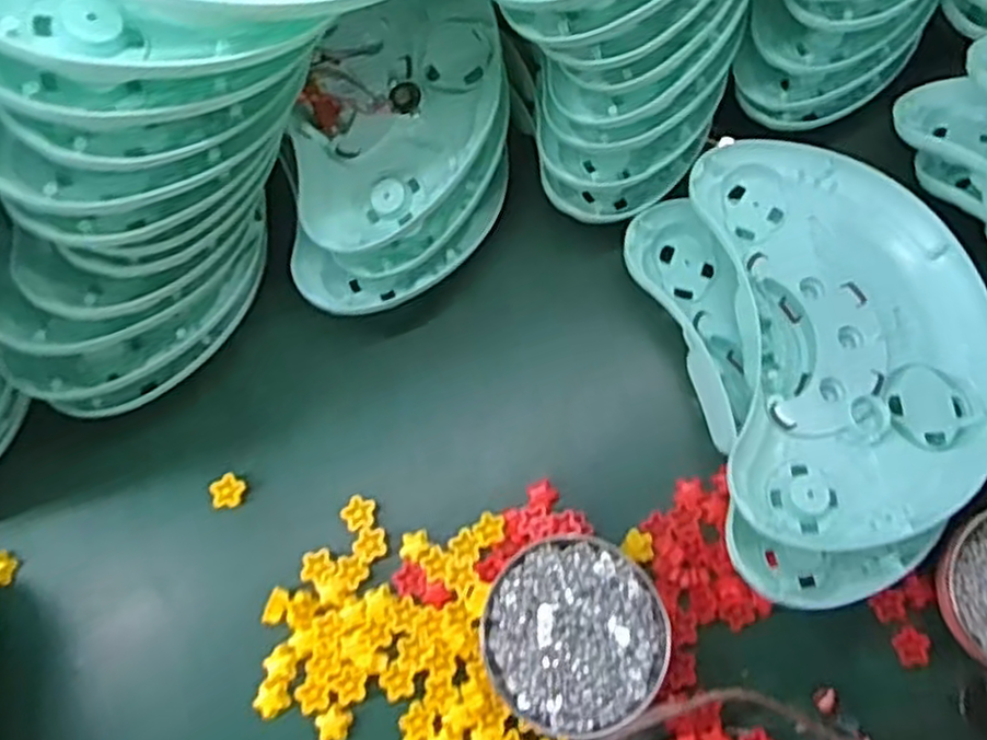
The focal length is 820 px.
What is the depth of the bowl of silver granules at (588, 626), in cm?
61.6
